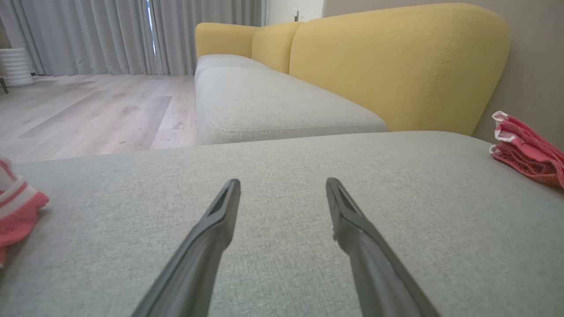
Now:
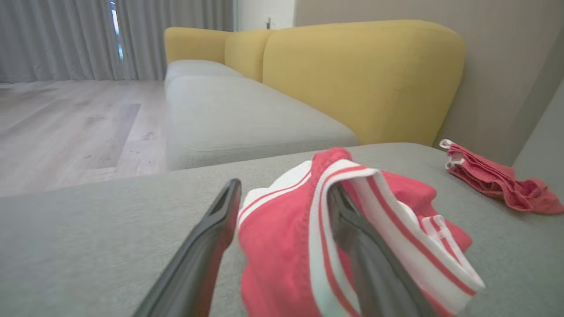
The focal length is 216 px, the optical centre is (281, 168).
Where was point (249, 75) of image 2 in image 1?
[276, 67]
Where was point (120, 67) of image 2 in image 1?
[153, 62]
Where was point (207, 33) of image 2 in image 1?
[236, 28]
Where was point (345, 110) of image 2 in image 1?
[375, 99]
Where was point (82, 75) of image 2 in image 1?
[119, 70]
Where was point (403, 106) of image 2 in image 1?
[440, 93]
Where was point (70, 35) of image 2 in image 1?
[108, 31]
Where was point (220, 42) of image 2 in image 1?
[247, 37]
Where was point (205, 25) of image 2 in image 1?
[234, 21]
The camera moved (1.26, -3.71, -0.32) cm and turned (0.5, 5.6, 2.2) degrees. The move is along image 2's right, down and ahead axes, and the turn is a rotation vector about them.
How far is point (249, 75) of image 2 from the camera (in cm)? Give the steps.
Match in image 1: (276, 67)
Lens distortion: small
Without the rotation = (276, 67) rotated by (-0.5, -5.6, -2.2) degrees = (251, 69)
Disparity in y = 69 - 75 = -6 px, too small to triangulate
Depth by eye: about 171.8 cm
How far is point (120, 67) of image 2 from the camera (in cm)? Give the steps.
Match in image 1: (153, 62)
Lens distortion: too large to triangulate
Depth by eye: about 280.0 cm
